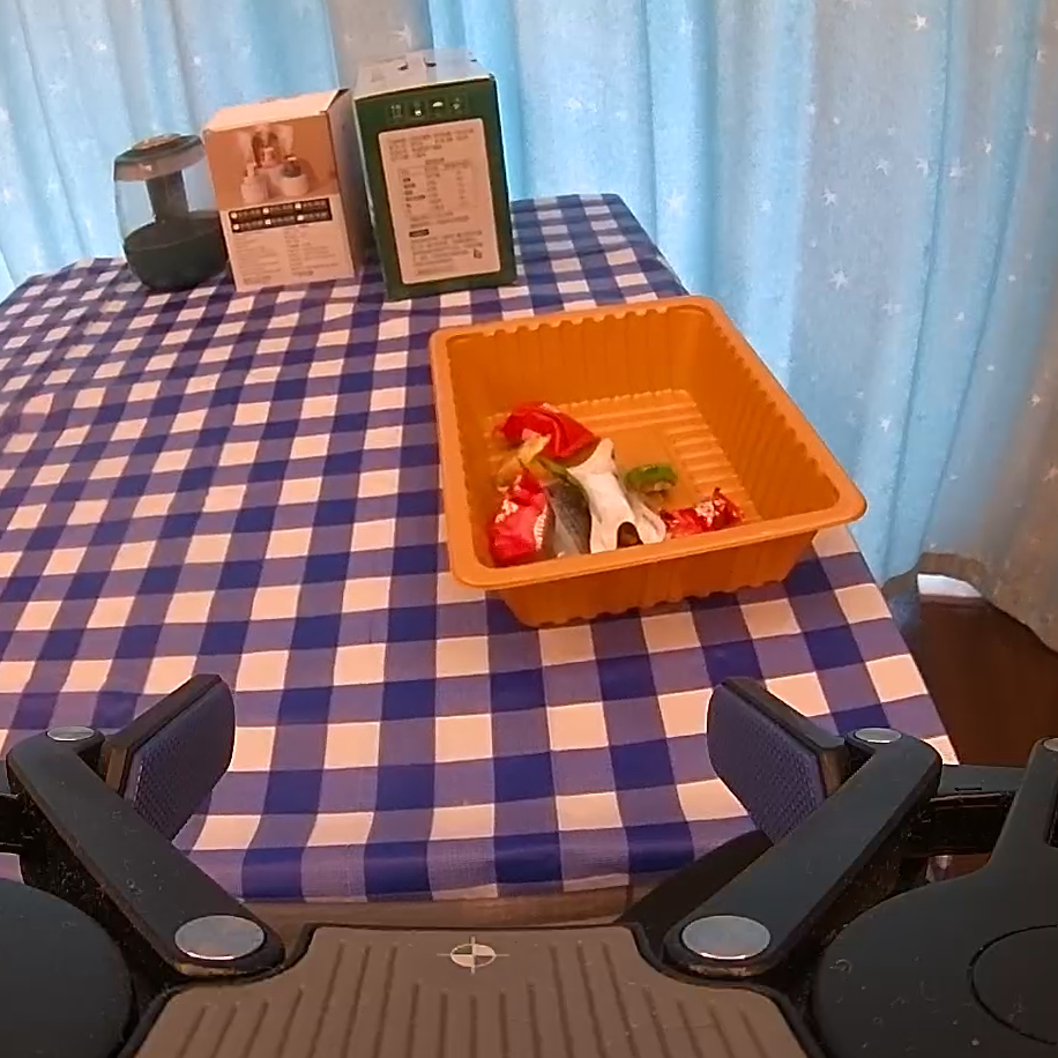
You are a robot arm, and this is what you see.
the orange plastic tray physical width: 0.217 m.
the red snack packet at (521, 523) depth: 0.471 m.
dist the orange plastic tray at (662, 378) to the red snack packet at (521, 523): 0.230 m.
